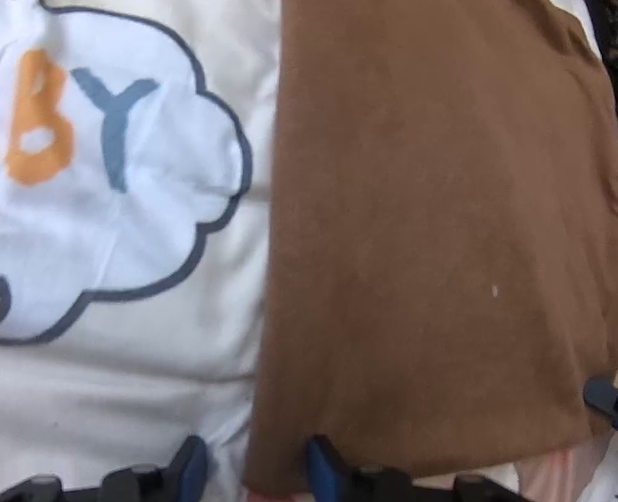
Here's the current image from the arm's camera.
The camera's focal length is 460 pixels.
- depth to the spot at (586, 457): 15.5 inches
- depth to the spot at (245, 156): 10.4 inches
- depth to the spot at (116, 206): 8.6 inches
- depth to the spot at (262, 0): 11.8 inches
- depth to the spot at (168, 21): 10.2 inches
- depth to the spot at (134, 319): 8.5 inches
